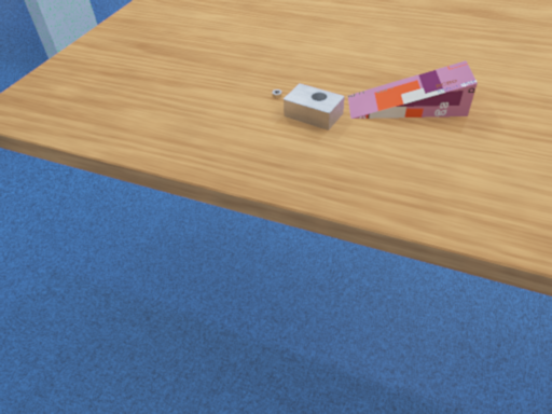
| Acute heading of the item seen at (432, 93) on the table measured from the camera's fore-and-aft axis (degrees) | 86 |
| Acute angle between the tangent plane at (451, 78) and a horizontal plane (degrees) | 18 |
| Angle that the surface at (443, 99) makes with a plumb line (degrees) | 0 |
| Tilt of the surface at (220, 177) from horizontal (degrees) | 0 |
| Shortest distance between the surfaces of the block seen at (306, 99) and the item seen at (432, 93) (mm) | 9 |
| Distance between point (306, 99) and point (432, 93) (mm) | 163 |
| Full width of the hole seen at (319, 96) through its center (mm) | 22 |
